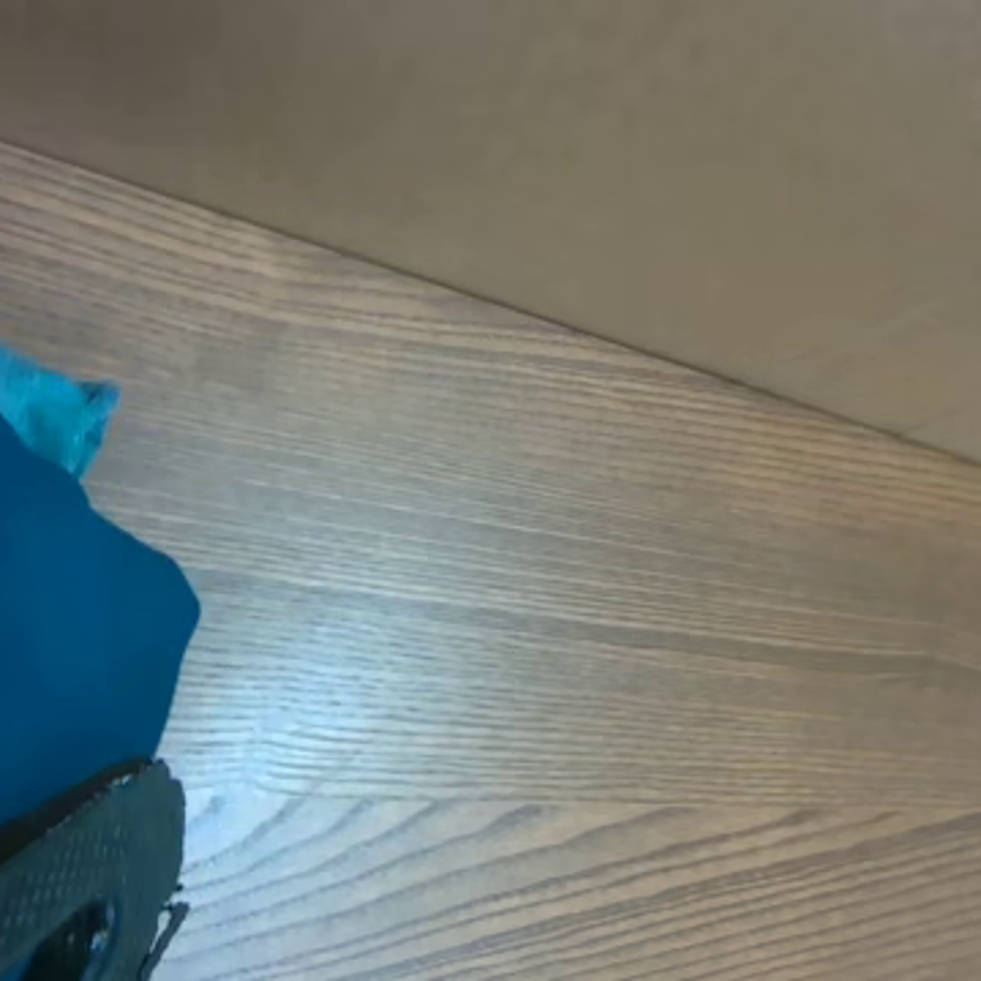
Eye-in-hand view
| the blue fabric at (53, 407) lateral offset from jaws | 18.8 centimetres left |
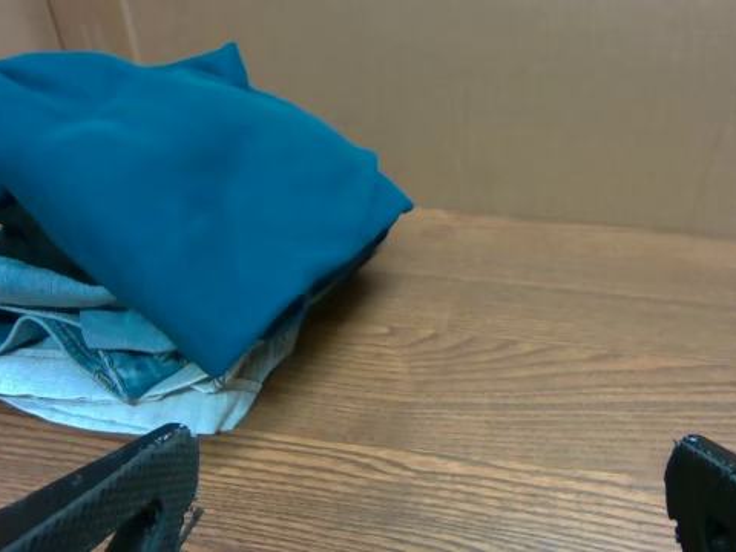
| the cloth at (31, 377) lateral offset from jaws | 24.9 centimetres left |
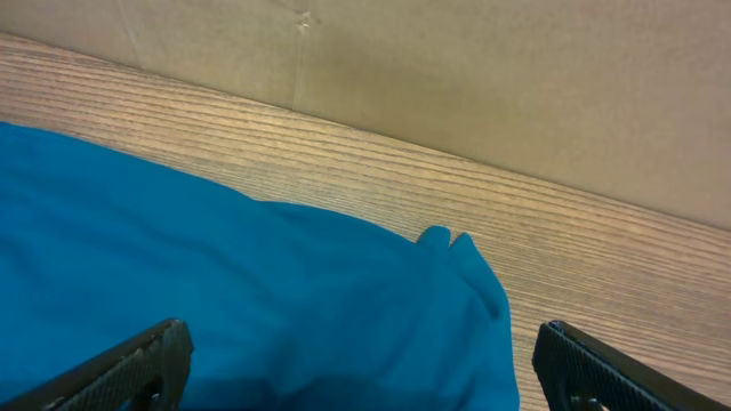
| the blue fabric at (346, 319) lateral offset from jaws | 1.3 centimetres left |
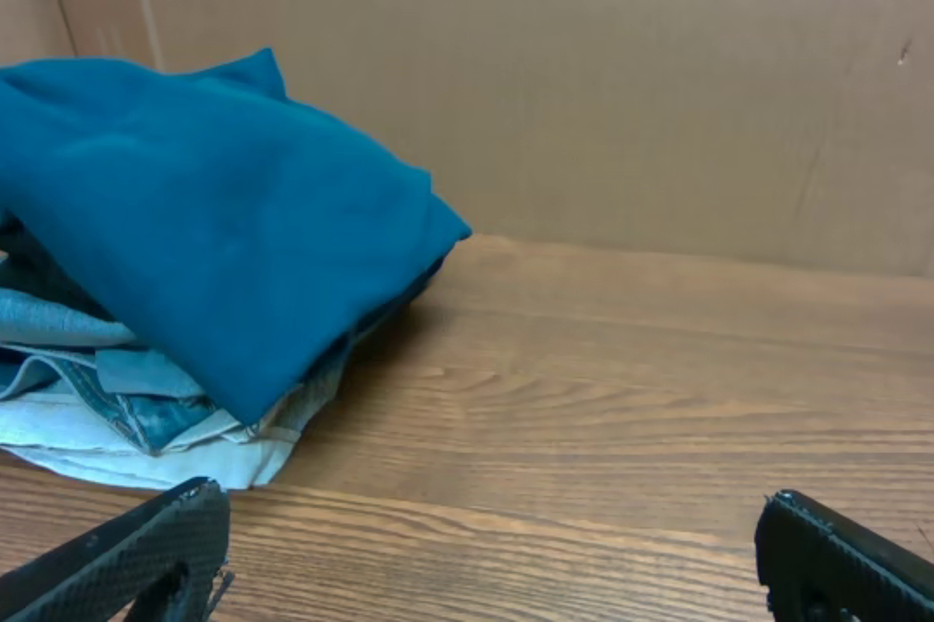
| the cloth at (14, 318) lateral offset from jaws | 23.9 centimetres left |
